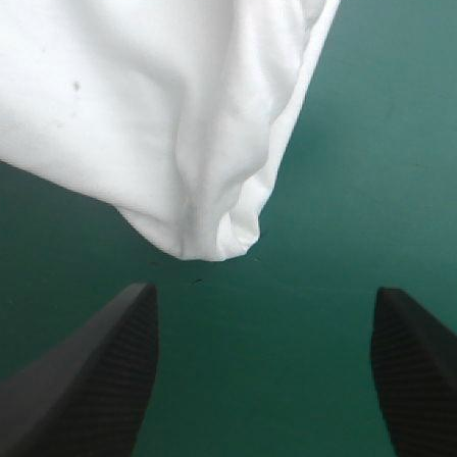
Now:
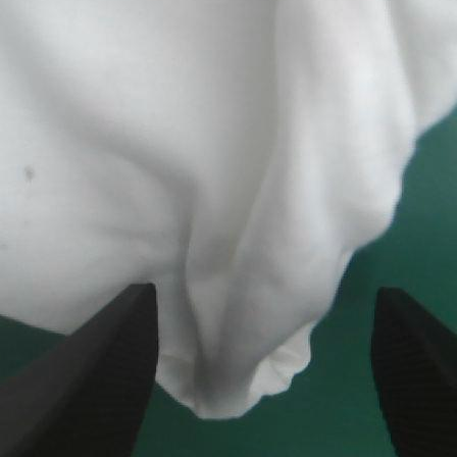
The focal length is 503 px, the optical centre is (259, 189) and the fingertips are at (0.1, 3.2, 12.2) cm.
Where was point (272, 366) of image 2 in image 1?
[233, 226]
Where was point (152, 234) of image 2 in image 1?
[155, 128]
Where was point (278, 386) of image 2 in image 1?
[238, 247]
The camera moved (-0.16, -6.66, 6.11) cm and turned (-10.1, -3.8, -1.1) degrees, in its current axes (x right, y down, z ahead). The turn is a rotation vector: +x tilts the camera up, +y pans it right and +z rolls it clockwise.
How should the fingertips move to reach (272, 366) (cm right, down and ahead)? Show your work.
Match in image 1: (233, 226)
Lens distortion: small
Corrected for the turn = (233, 226) rotated by (10.1, 3.8, 1.1) degrees = (267, 137)
Disparity in y = 137 - 366 = -229 px
Pixels from centre = 137 - 189 = -52 px
Depth = (focal length * move down - pixels from centre * move ahead) / disparity = (503 * (-6.66) - (-52) * 6.11) / (-229) = (-3349.98 - (-317.72)) / (-229) = -3032.26 / (-229) = 13.2 cm
Right of the camera = (x - centre x) * depth / focal length = (272 - 259) * 13.2 / 503 = 0.3 cm
Down from the camera = (y - centre y) * depth / focal length = (366 - 189) * 13.2 / 503 = 4.6 cm
From the fingertips = (right, down, depth) - fingertips = (0.3, 4.6, 13.2) - (0.1, 3.2, 12.2) = (0.2, 1.4, 1.0) cm
Between the fingers? maybe
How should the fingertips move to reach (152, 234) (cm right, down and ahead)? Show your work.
Match in image 1: (155, 128)
Lens distortion: small
Corrected for the turn = (155, 128) rotated by (10.1, 3.8, 1.1) degrees = (188, 35)
Disparity in y = 35 - 234 = -199 px
Pixels from centre = 35 - 189 = -154 px
Depth = (focal length * move down - pixels from centre * move ahead) / disparity = (503 * (-6.66) - (-154) * 6.11) / (-199) = (-3349.98 - (-940.94)) / (-199) = -2409.04 / (-199) = 12.1 cm
Right of the camera = (x - centre x) * depth / focal length = (152 - 259) * 12.1 / 503 = -2.6 cm
Down from the camera = (y - centre y) * depth / focal length = (234 - 189) * 12.1 / 503 = 1.1 cm
From the fingertips = (right, down, depth) - fingertips = (-2.6, 1.1, 12.1) - (0.1, 3.2, 12.2) = (-2.7, -2.1, -0.1) cm
Between the fingers? no
